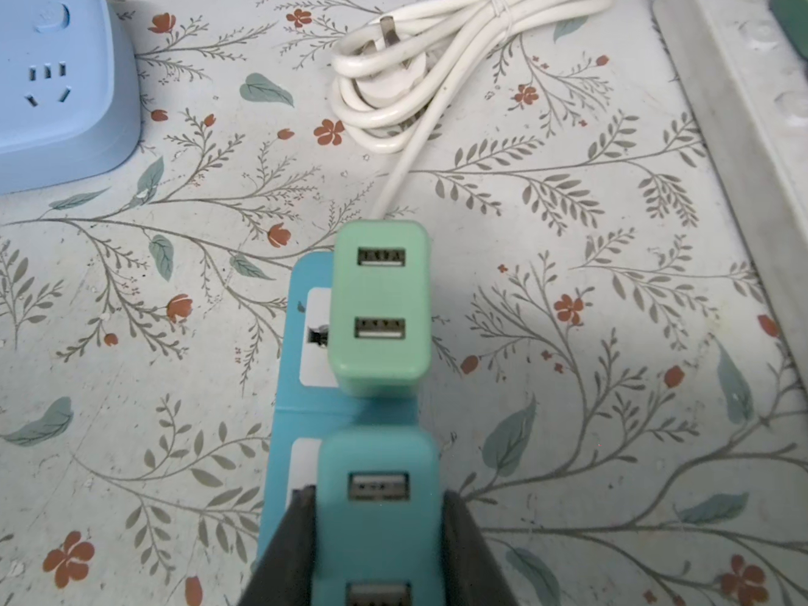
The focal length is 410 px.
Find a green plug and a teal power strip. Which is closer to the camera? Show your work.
Green plug: at (381, 304), depth ≈ 10.4 cm
Teal power strip: at (308, 330), depth ≈ 14.8 cm
Comparison: 10.4 < 14.8
Closer to the camera: green plug
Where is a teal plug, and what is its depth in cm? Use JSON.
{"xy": [378, 533], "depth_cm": 8.0}
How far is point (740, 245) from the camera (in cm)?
19.1
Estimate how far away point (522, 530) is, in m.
0.153
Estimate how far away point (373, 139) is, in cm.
20.6
